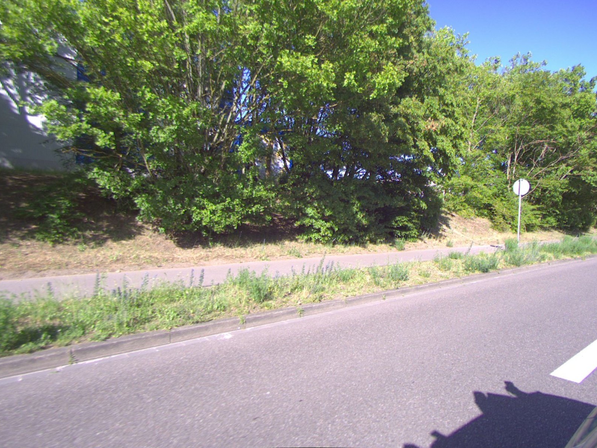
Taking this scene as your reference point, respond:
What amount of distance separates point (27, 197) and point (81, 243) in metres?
2.60

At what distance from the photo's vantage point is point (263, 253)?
1072cm

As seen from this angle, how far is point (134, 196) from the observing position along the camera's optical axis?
975cm

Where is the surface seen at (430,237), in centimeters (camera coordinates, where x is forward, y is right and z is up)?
(1717, 619, -61)

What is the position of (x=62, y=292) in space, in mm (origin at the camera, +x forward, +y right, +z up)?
(5846, -3613, -1000)

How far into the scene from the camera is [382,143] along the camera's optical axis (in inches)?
427

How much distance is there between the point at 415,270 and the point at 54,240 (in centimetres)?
891

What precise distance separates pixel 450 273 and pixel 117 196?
9.72m

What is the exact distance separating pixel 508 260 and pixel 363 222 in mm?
4828

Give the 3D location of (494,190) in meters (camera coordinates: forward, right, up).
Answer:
(24.97, 13.51, 2.19)

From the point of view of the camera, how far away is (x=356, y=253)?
484 inches

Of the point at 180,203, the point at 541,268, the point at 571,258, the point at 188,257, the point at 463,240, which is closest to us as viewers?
the point at 188,257

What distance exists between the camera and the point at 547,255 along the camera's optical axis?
41.8 ft

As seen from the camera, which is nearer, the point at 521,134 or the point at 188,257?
the point at 188,257

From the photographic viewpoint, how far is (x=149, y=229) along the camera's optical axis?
1077cm

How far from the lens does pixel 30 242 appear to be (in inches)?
345

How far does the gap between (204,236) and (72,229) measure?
10.9 ft

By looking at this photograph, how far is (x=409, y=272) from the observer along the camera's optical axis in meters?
8.62

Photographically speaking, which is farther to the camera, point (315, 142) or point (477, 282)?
point (315, 142)

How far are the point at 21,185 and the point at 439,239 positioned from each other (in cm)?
1581

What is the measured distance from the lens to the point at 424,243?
15578mm

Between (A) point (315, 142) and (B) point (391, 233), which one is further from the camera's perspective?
(B) point (391, 233)

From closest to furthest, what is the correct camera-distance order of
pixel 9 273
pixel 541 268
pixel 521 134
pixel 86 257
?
pixel 9 273 < pixel 86 257 < pixel 541 268 < pixel 521 134
